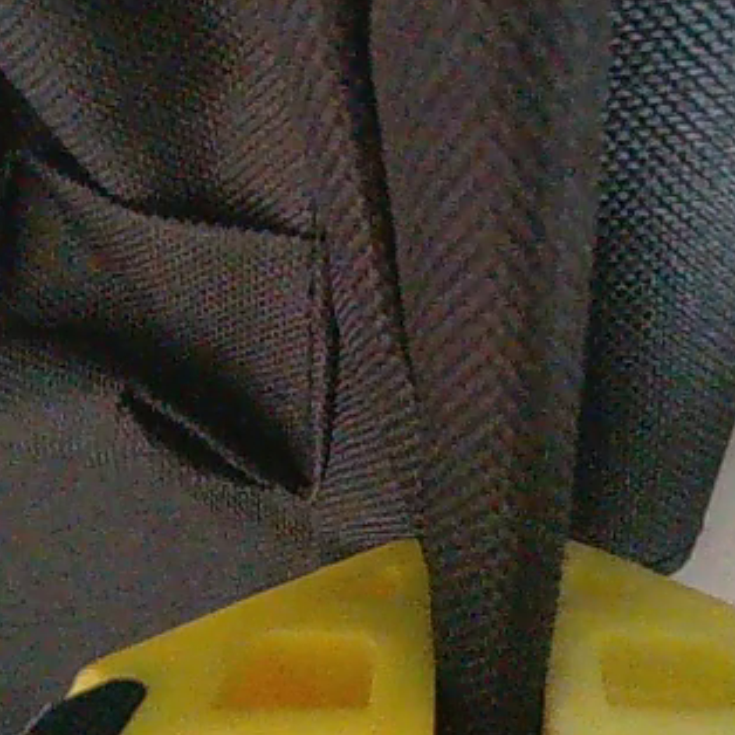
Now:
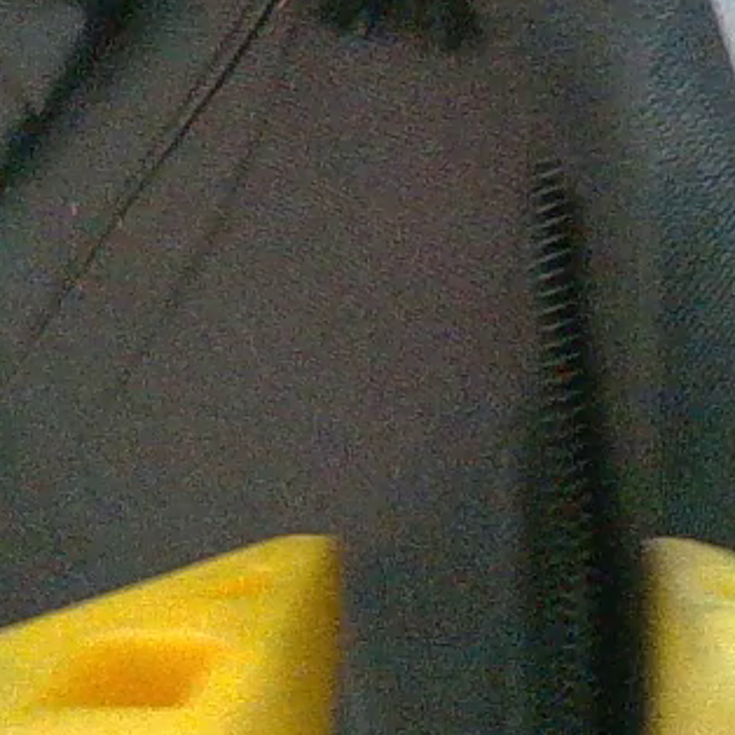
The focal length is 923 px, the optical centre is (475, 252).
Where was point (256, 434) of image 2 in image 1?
hidden
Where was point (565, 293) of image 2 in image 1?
moved
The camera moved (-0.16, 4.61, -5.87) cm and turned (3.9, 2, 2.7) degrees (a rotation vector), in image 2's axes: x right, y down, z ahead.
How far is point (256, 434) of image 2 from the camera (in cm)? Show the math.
Same point in image 1: hidden, so can't triangulate
Estimated depth ~ 19.7 cm
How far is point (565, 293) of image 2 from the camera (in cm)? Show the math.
Same point in image 1: it moved, so can't triangulate
Estimated depth ~ 12.1 cm
